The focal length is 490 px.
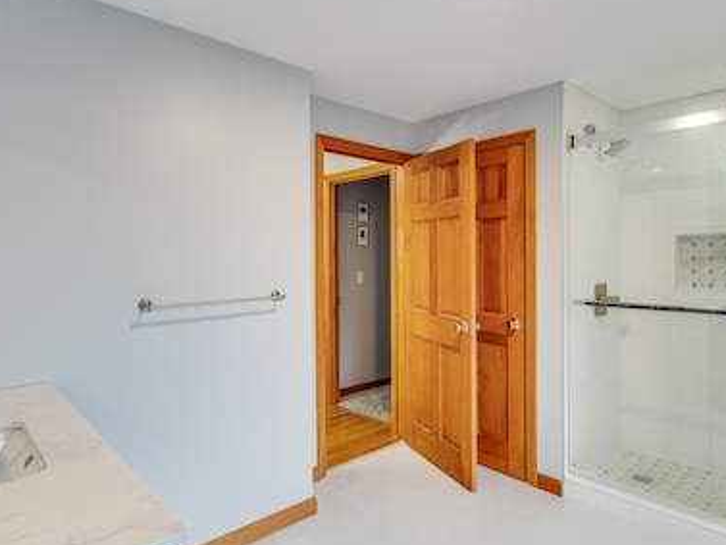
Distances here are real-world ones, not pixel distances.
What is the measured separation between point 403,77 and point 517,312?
1457 millimetres

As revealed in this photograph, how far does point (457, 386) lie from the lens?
290 cm

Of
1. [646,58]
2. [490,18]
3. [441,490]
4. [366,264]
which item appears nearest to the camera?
[490,18]

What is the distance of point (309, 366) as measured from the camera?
248 cm

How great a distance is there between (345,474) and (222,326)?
1370mm

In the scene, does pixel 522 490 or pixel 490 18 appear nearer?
pixel 490 18

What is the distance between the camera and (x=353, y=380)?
4.61m

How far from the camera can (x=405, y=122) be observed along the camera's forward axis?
3.35m

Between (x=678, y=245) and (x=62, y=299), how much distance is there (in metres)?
3.21

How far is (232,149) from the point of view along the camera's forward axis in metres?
2.13

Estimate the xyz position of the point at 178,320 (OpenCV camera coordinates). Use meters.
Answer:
(-0.76, 0.19, 2.00)

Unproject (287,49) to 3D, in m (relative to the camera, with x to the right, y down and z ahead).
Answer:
(-0.34, -1.00, 2.16)

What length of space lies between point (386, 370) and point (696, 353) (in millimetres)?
2650

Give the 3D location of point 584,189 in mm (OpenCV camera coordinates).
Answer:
(1266, -481, 2840)

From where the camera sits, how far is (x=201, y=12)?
1.83 meters

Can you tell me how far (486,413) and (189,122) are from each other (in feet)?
7.76

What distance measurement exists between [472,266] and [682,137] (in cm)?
143

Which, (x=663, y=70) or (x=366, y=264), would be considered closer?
(x=663, y=70)

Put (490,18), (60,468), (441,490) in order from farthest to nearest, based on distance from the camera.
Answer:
1. (441,490)
2. (490,18)
3. (60,468)

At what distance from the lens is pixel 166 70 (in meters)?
1.92

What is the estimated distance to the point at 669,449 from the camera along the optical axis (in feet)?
9.98

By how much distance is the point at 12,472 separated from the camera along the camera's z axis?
1218 mm

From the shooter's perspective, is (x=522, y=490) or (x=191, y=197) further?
(x=522, y=490)
